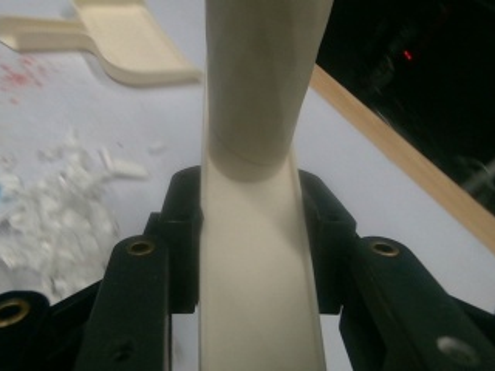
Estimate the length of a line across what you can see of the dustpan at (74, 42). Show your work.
True span ≈ 18.0 cm
Endpoints: (3, 42), (172, 42)
Apparent span = 172 - 3 = 169 px
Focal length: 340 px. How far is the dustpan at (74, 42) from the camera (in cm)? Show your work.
Distance = focal length × true span / apparent span = 340 × 18.0 / 169 = 36.2 cm
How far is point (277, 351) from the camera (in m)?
0.07
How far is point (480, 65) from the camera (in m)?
1.38
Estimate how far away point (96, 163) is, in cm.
26.2
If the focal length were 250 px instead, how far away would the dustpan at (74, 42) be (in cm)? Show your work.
Distance = focal length × true span / apparent span = 250 × 18.0 / 169 = 26.6 cm
